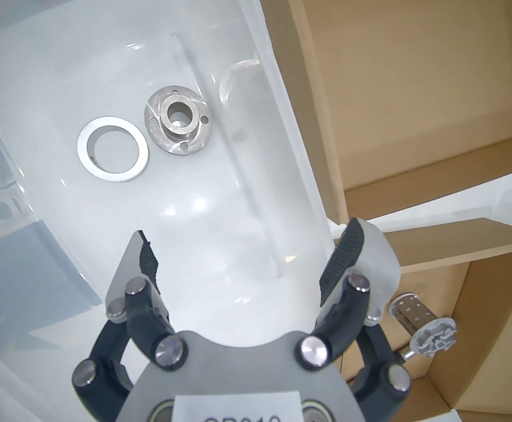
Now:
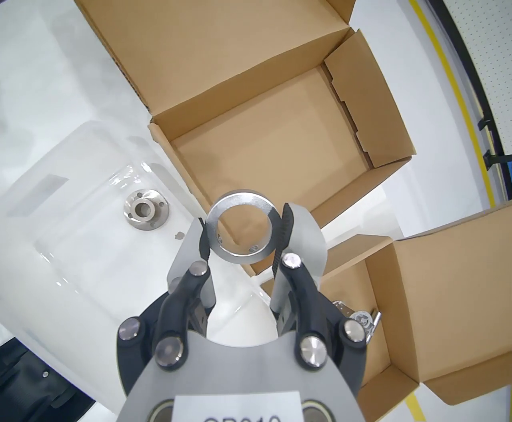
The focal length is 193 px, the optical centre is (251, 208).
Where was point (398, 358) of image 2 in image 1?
[440, 375]
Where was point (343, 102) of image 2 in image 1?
out of view
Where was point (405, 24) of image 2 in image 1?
out of view
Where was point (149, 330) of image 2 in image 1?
on the gripper
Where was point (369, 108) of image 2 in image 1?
out of view
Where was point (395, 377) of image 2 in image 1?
[426, 391]
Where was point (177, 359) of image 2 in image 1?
on the gripper
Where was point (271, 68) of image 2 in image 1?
out of view
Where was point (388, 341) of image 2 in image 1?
[438, 355]
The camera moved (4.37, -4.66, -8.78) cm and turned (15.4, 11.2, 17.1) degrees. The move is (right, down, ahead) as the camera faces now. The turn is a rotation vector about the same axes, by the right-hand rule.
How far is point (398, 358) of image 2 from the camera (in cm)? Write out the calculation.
Same point in image 1: (440, 375)
Lens distortion: too large to triangulate
Depth ≈ 35.9 cm
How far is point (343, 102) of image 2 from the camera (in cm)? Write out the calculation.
Same point in image 1: out of view, so can't triangulate
Depth ≈ 32.9 cm
